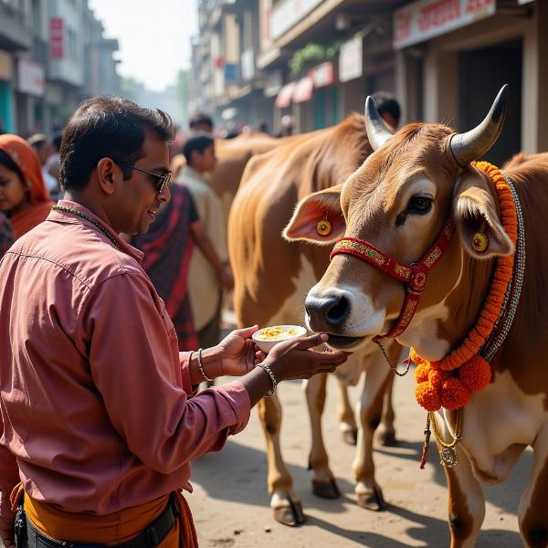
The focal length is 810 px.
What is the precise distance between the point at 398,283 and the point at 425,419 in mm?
2987

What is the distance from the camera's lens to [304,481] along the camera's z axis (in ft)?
14.5

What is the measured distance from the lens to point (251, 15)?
3303 cm

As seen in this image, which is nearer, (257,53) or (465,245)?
(465,245)

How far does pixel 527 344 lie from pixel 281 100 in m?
19.5

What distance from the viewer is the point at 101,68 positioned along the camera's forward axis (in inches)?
2447

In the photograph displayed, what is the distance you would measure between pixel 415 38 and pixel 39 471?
9.47 m

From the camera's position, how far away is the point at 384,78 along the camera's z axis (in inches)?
555

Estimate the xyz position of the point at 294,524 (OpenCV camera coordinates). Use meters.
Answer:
(0.10, 1.20, 3.90)

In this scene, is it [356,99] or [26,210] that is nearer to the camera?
[26,210]

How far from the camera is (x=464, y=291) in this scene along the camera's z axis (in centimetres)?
276

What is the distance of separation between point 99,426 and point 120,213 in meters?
0.50

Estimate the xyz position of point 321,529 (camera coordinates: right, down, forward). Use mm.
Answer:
(227, 1209, 3855)

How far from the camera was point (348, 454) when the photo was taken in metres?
4.77

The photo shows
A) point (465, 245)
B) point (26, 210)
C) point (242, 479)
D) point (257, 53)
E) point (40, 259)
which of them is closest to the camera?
point (40, 259)

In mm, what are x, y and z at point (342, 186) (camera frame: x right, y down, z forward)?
(233, -294, 2746)

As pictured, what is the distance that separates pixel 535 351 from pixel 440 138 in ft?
2.61

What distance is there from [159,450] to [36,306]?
0.41m

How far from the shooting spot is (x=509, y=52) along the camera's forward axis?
1083 cm

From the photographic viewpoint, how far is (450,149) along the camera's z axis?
259 cm

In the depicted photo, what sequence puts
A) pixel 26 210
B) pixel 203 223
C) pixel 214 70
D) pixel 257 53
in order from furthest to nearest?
pixel 214 70 → pixel 257 53 → pixel 203 223 → pixel 26 210

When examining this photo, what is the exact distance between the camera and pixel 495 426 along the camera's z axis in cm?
285

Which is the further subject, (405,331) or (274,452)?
(274,452)
